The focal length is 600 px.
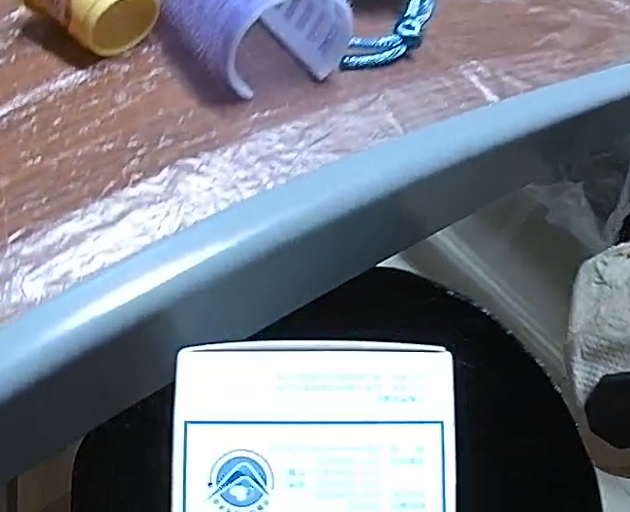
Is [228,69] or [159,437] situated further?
[159,437]

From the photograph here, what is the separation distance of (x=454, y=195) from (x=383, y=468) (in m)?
0.086

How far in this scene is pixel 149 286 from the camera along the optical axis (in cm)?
9.7

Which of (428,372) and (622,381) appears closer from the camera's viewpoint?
(428,372)

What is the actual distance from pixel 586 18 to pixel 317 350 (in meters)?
0.242

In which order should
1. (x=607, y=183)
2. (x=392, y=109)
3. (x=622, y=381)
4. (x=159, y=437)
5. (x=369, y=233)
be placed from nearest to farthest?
1. (x=622, y=381)
2. (x=369, y=233)
3. (x=392, y=109)
4. (x=159, y=437)
5. (x=607, y=183)

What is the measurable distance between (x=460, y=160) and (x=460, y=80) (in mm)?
61

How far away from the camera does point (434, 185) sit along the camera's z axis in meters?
0.137

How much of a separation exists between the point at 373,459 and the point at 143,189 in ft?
0.269

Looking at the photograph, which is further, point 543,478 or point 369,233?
point 543,478

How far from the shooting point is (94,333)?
0.092 m

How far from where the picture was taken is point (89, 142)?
0.457ft

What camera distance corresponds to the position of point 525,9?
0.766ft

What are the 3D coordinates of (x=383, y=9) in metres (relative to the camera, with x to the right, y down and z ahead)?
(0.024, -0.091, 0.203)

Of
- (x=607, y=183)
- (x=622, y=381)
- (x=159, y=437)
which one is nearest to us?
(x=622, y=381)

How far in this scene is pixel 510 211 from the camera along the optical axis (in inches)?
49.91

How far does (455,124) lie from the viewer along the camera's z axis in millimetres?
137

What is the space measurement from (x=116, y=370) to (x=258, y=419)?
0.033 meters

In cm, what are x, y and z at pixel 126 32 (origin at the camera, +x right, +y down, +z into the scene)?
(-5.2, -6.6, 15.8)

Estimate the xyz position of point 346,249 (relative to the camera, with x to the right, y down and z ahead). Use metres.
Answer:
(0.007, -0.001, 0.133)

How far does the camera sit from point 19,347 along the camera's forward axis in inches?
3.37

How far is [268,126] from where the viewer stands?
0.152m
